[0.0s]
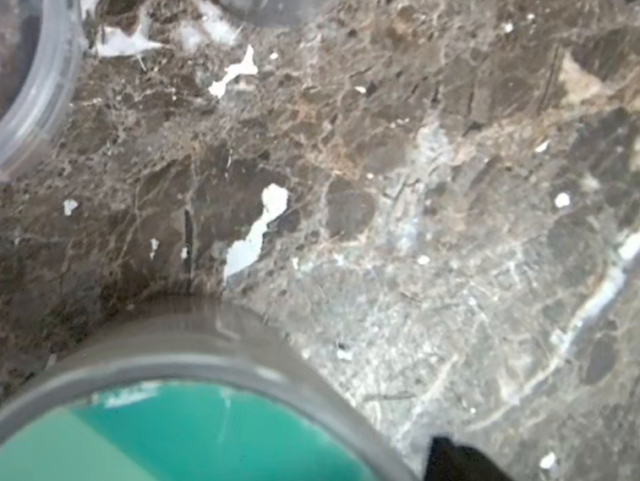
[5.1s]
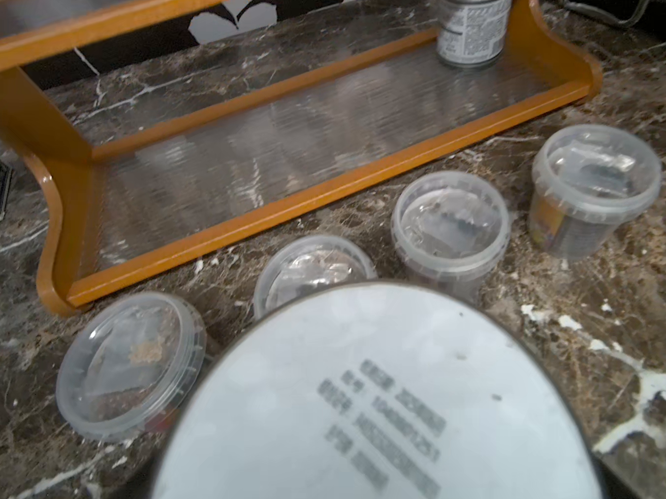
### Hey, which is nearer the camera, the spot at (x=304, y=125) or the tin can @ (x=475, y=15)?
the tin can @ (x=475, y=15)

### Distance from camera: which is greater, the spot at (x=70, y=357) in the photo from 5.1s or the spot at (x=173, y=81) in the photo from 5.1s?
the spot at (x=173, y=81) in the photo from 5.1s

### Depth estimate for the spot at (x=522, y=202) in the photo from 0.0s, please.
19.5 centimeters

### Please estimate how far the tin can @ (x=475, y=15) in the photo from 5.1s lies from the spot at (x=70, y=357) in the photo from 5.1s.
39.3 centimeters

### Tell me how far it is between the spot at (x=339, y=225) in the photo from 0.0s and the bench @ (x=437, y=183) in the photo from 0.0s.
3.3 centimeters

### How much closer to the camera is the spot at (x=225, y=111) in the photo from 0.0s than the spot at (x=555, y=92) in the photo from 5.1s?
11.4 centimeters

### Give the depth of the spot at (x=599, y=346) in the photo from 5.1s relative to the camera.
18.8 centimeters

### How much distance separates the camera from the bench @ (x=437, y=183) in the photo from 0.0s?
18.6 centimeters

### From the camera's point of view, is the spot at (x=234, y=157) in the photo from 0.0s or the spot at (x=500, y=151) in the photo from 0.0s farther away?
the spot at (x=500, y=151) in the photo from 0.0s

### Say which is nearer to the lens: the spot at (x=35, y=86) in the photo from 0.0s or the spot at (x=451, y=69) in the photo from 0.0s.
the spot at (x=35, y=86) in the photo from 0.0s

